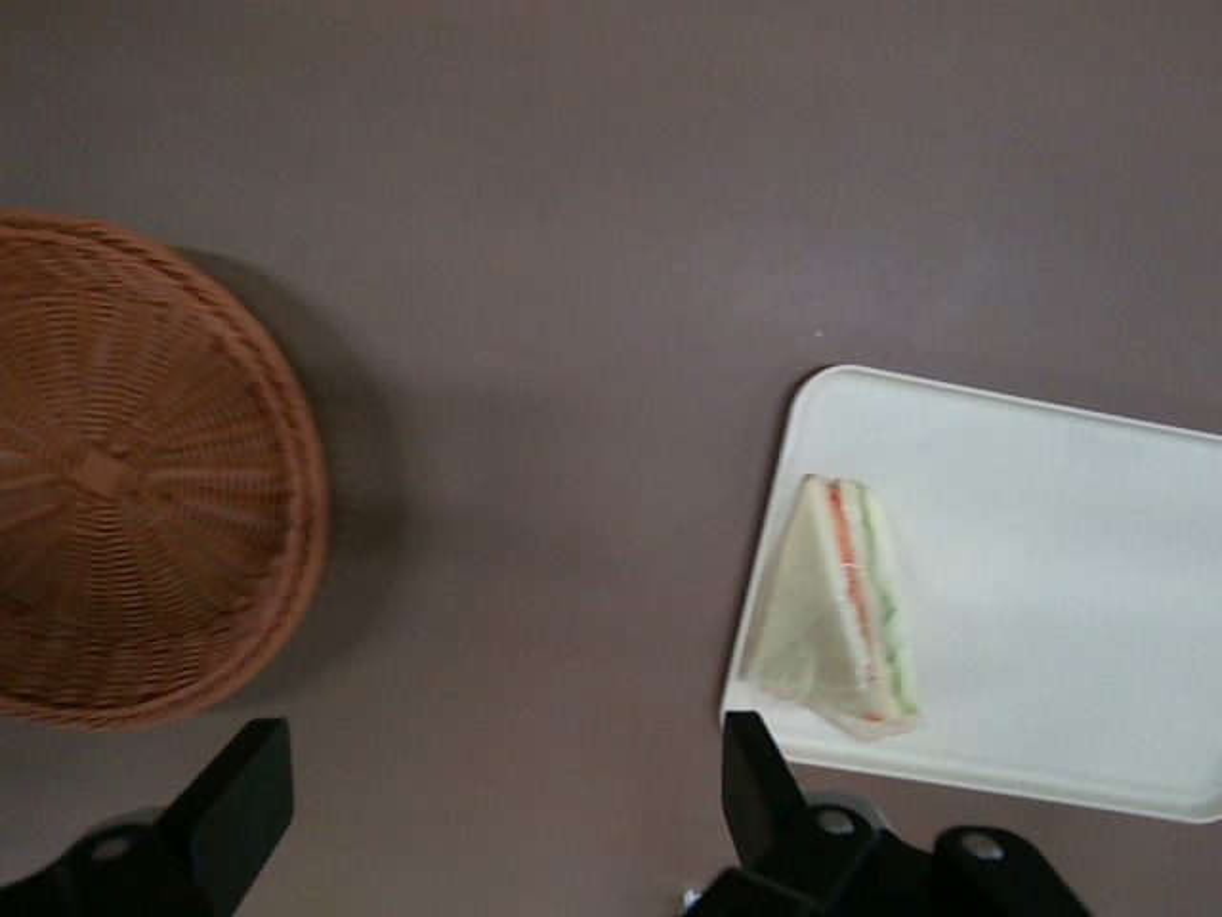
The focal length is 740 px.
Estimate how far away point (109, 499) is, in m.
0.448
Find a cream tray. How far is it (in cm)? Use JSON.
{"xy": [1070, 631], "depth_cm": 49.0}
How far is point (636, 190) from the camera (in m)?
0.436
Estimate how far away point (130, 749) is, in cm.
49.0
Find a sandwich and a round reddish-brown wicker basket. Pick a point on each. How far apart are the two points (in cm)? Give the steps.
Sandwich: at (841, 612), depth: about 47.1 cm
Round reddish-brown wicker basket: at (136, 516), depth: about 45.0 cm
Gap across the image: about 44.1 cm
Depth gap = 47.1 - 45.0 = 2.1 cm
Straight-line distance = sqrt(gap across the image^2 + depth gap^2) = sqrt(44.1^2 + 2.1^2) = 44.1 cm
